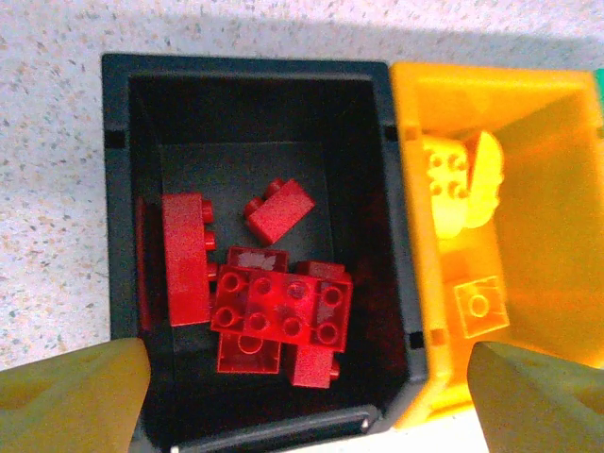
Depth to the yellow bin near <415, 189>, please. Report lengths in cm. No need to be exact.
16 centimeters
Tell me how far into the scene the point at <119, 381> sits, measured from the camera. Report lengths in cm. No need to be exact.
8 centimeters
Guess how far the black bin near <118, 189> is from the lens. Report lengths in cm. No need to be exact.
13 centimeters
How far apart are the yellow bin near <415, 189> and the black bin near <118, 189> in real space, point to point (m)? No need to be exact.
0.12 meters
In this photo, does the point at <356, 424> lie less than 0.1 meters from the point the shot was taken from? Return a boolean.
False
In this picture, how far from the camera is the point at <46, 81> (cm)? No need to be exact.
20 centimeters
